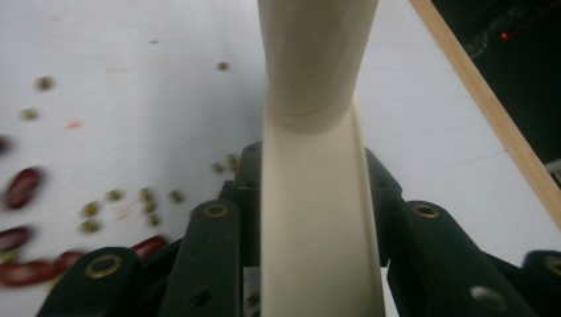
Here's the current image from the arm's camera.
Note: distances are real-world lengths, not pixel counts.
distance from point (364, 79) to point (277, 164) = 0.16 metres
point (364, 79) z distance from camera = 0.22 metres
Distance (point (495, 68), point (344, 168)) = 1.87 metres
